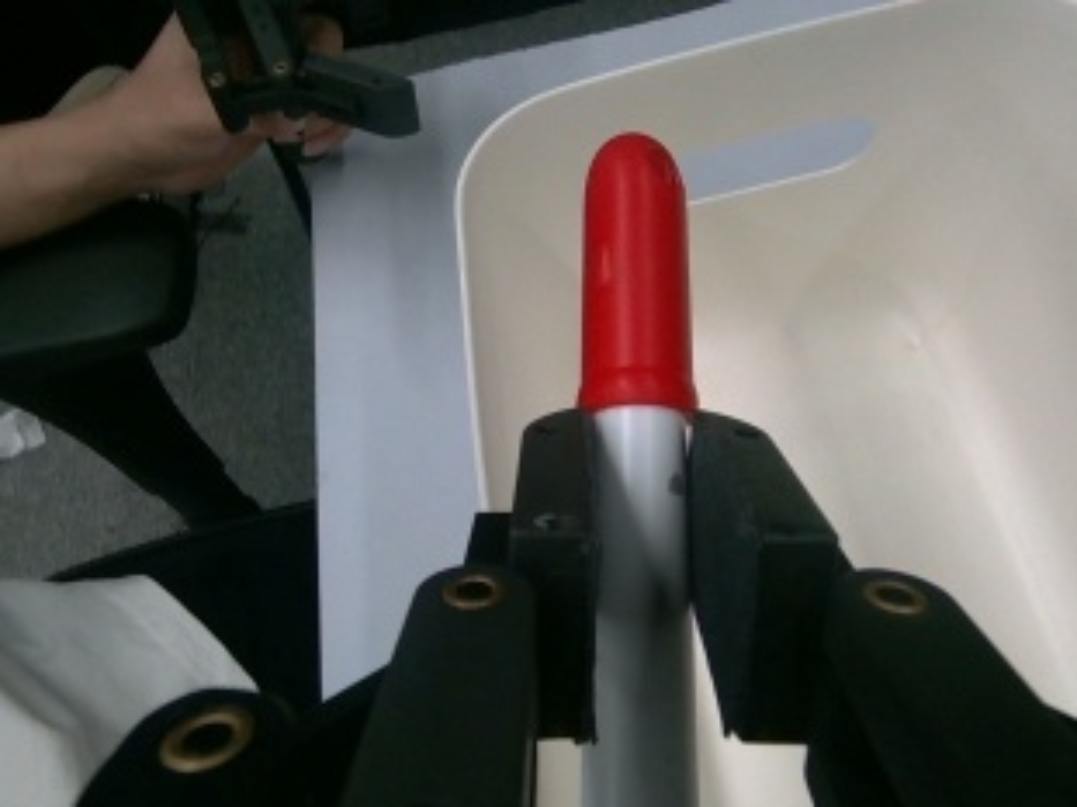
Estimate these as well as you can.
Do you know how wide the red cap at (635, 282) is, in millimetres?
About 18 millimetres across.
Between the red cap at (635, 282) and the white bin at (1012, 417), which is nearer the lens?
Closer: the red cap
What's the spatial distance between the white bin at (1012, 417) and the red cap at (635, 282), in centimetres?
My estimate is 23 centimetres.
